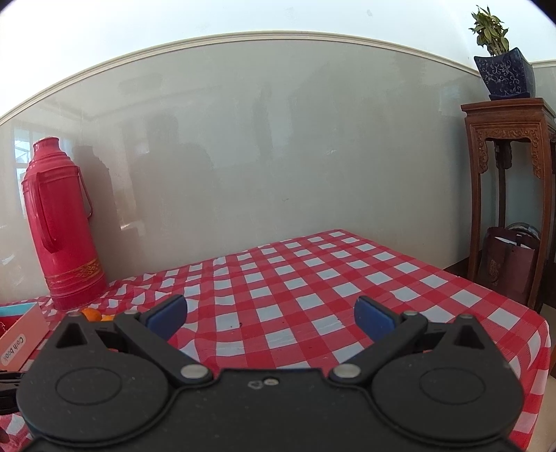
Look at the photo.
**Question:** Estimate depth: the spot at pixel (140, 66).
**Answer:** About 0.475 metres.

**Question:** Tell me the distance from the viewpoint to the spot at pixel (299, 300).
**Answer:** The depth is 0.345 metres.

**Question:** What's the length of the vector from the spot at pixel (100, 89) to the spot at pixel (157, 319)?
**Answer:** approx 0.657 metres

**Question:** How far is the spot at pixel (140, 66) to the spot at pixel (328, 236)?
**Answer:** ~0.628 metres

**Question:** Depth to the spot at pixel (157, 319), please.
**Answer:** The depth is 0.099 metres.

**Question:** How far does the spot at pixel (140, 278) lie from the point of view of this shot?
**Answer:** Depth: 0.522 metres.

**Question:** Tell me the distance between the spot at pixel (290, 244) and the spot at pixel (140, 278).
**Answer:** The distance is about 0.351 metres.

**Question:** In this picture, how far from the camera is the spot at pixel (290, 244)?
**Answer:** I'd estimate 0.592 metres.

